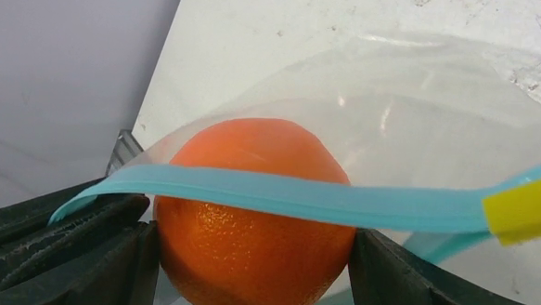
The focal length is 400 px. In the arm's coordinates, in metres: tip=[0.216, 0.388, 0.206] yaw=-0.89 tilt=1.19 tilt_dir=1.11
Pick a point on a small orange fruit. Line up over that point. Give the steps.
Small orange fruit: pixel (252, 263)
Spot straight below the gripper: (254, 232)
Offset right in the image ≈ 0.021 m
Offset up in the image ≈ -0.009 m
Image right, in the arm's axes = (cos(yaw), sin(yaw)) = (cos(-0.89), sin(-0.89)) = (0.629, -0.777)
Image up, in the arm's axes = (-sin(yaw), cos(yaw)) = (0.777, 0.629)
Move = offset right × image right + offset up × image up = 0.021 × (0.629, -0.777) + (-0.009) × (0.777, 0.629) = (0.006, -0.022) m
Goal = tip + move = (0.216, 0.388) + (0.006, -0.022) = (0.222, 0.366) m
Distance to move = √(0.006² + (-0.022)²) = 0.023 m
Lined up to begin with (within 0.02 m)? 0.023 ≥ 0.02, so no
